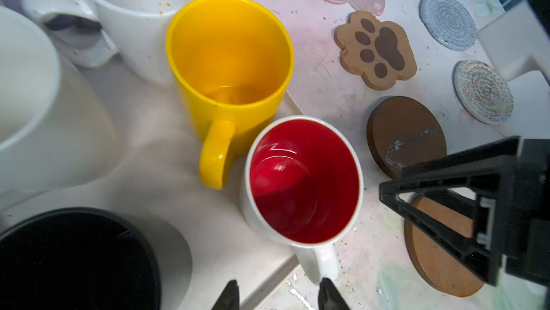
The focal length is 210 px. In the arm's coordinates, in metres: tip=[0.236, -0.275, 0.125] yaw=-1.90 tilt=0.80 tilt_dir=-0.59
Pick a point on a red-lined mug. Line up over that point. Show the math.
Red-lined mug: at (301, 183)
Going straight down, the gripper lands at: (247, 253)
Error right in the image ≈ 0.046 m
Error up in the image ≈ 0.059 m
Image right, in the arm's axes = (cos(yaw), sin(yaw)) = (cos(-1.90), sin(-1.90)) = (-0.323, -0.946)
Image up, in the arm's axes = (-sin(yaw), cos(yaw)) = (0.946, -0.323)
Move = error right × image right + error up × image up = 0.046 × (-0.323, -0.946) + 0.059 × (0.946, -0.323) = (0.041, -0.063) m
Goal = tip + move = (0.236, -0.275) + (0.041, -0.063) = (0.277, -0.338) m
Length of the move = √(0.041² + (-0.063)²) = 0.075 m
Already lined up (within 0.02 m)? 0.075 ≥ 0.02, so no
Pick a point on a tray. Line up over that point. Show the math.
Tray: at (152, 183)
Going straight down, the gripper lands at: (247, 253)
Error right in the image ≈ -0.088 m
Error up in the image ≈ 0.058 m
Image right, in the arm's axes = (cos(yaw), sin(yaw)) = (cos(-1.90), sin(-1.90)) = (-0.323, -0.946)
Image up, in the arm's axes = (-sin(yaw), cos(yaw)) = (0.946, -0.323)
Move = error right × image right + error up × image up = -0.088 × (-0.323, -0.946) + 0.058 × (0.946, -0.323) = (0.083, 0.065) m
Goal = tip + move = (0.236, -0.275) + (0.083, 0.065) = (0.319, -0.210) m
Length of the move = √(0.083² + 0.065²) = 0.105 m
Already lined up (within 0.02 m)? 0.105 ≥ 0.02, so no
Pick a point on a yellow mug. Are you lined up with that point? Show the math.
Yellow mug: at (229, 45)
Going straight down, the gripper lands at: (247, 253)
Error right in the image ≈ -0.030 m
Error up in the image ≈ 0.158 m
Image right, in the arm's axes = (cos(yaw), sin(yaw)) = (cos(-1.90), sin(-1.90)) = (-0.323, -0.946)
Image up, in the arm's axes = (-sin(yaw), cos(yaw)) = (0.946, -0.323)
Move = error right × image right + error up × image up = -0.030 × (-0.323, -0.946) + 0.158 × (0.946, -0.323) = (0.159, -0.023) m
Goal = tip + move = (0.236, -0.275) + (0.159, -0.023) = (0.395, -0.298) m
Length of the move = √(0.159² + (-0.023)²) = 0.161 m
Lined up (within 0.02 m)? 0.161 ≥ 0.02, so no
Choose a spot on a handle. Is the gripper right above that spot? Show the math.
Handle: at (216, 158)
Going straight down, the gripper lands at: (247, 253)
Error right in the image ≈ -0.032 m
Error up in the image ≈ 0.060 m
Image right, in the arm's axes = (cos(yaw), sin(yaw)) = (cos(-1.90), sin(-1.90)) = (-0.323, -0.946)
Image up, in the arm's axes = (-sin(yaw), cos(yaw)) = (0.946, -0.323)
Move = error right × image right + error up × image up = -0.032 × (-0.323, -0.946) + 0.060 × (0.946, -0.323) = (0.067, 0.011) m
Goal = tip + move = (0.236, -0.275) + (0.067, 0.011) = (0.303, -0.264) m
Length of the move = √(0.067² + 0.011²) = 0.068 m
Lined up (within 0.02 m)? 0.068 ≥ 0.02, so no
